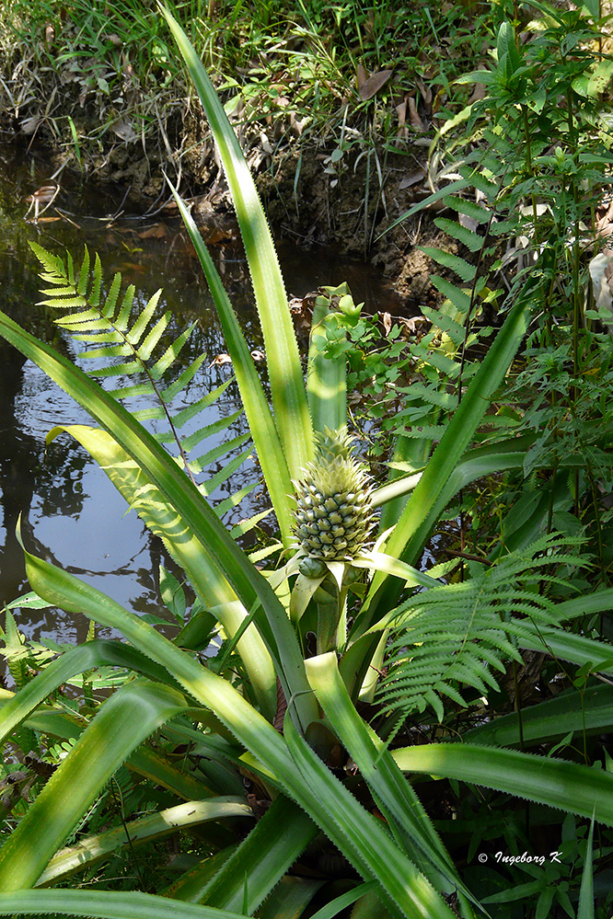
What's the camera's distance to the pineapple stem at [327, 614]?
Roughly 136.5 centimeters from the viewpoint.

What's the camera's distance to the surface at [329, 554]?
Roughly 127.0 centimeters from the viewpoint.

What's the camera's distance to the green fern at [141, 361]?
Roughly 161.1 centimeters from the viewpoint.

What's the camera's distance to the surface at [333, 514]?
Roughly 126.6 centimeters from the viewpoint.

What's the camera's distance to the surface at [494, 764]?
Roughly 117.5 centimeters from the viewpoint.

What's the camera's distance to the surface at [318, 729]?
Roughly 133.9 centimeters from the viewpoint.

